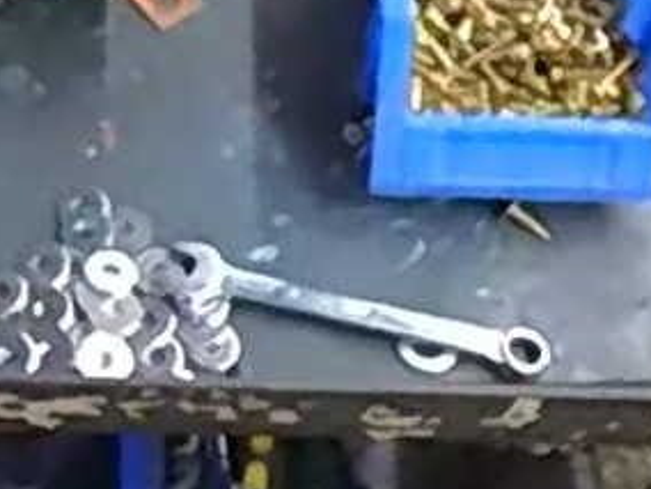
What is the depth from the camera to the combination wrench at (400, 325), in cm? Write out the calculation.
Opposite edges: (187, 274), (546, 368)
Real size across the line of sight ~ 12.5 cm
Apparent size = sqrt((546 - 187)**2 + (368 - 274)**2) = 371 px
Focal length ~ 1600 px
Depth = focal length * real size / apparent size = 1600 * 12.5 / 371 = 53.9 cm
